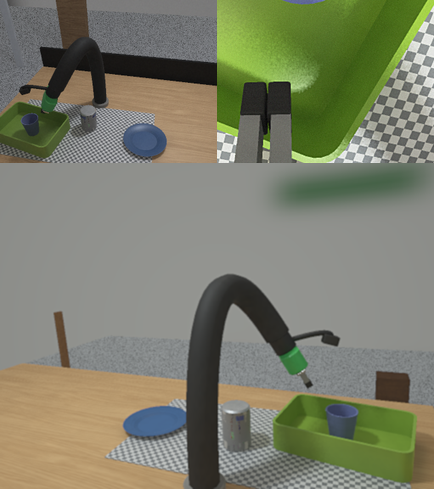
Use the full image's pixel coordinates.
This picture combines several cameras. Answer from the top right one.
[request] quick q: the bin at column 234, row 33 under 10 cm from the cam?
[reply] No
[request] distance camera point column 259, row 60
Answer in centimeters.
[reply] 25.0
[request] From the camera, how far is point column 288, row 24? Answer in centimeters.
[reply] 24.3
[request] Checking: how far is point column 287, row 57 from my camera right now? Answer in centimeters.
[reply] 25.4
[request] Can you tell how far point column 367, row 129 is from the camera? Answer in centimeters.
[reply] 30.5
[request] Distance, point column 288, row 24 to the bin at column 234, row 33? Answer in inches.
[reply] 2.1
